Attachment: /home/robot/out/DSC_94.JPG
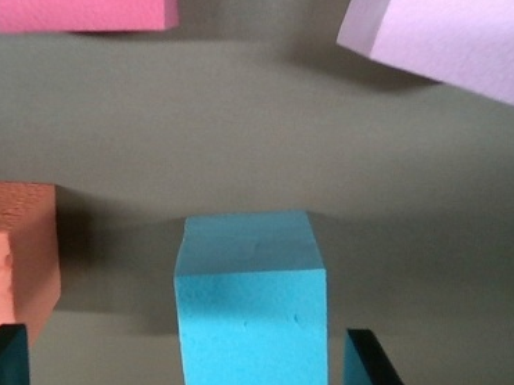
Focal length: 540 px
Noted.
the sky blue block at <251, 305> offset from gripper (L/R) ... Right: 2.2 centimetres.
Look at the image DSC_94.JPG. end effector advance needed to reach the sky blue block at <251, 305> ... 4.6 centimetres.
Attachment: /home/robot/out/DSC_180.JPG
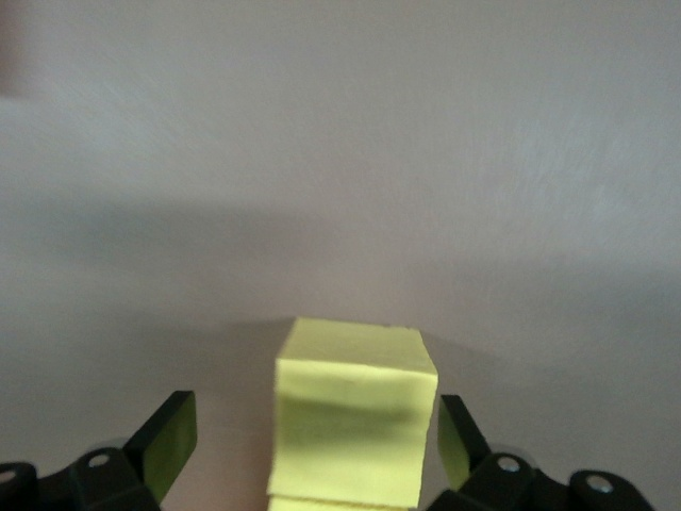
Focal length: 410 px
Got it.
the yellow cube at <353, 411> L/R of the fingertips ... Right.
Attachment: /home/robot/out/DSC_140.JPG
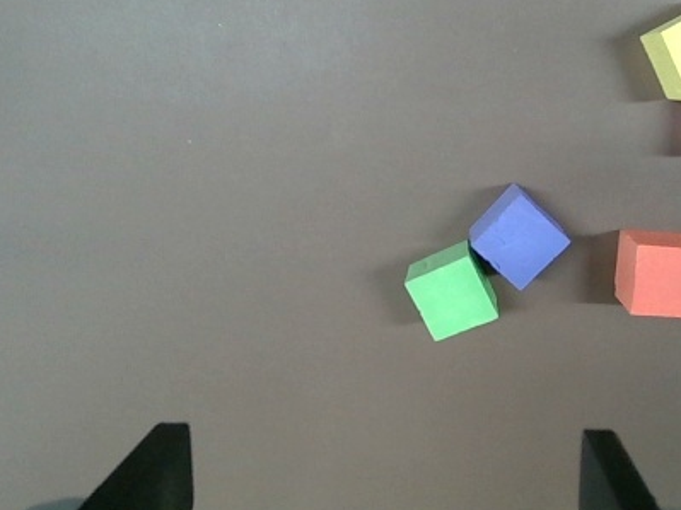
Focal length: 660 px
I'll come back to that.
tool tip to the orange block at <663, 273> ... 43.9 centimetres.
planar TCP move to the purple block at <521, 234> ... Right: 8.6 centimetres, up: 1.1 centimetres.
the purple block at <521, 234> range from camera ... 54.7 centimetres.
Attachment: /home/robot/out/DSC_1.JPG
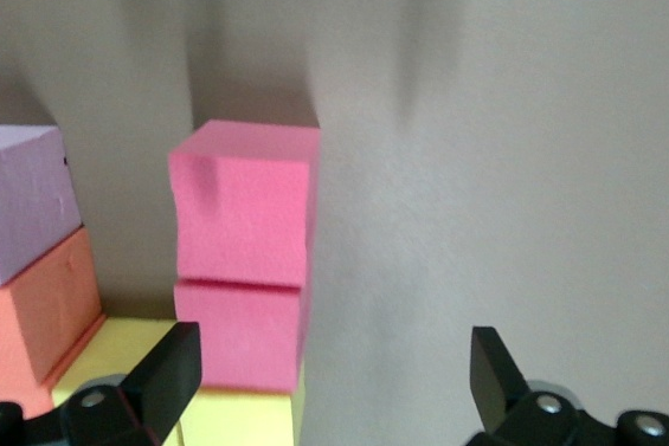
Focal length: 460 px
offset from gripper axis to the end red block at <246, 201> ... Left: 3.8 centimetres, up: 5.0 centimetres.
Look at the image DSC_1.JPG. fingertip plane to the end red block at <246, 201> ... 2.8 centimetres.
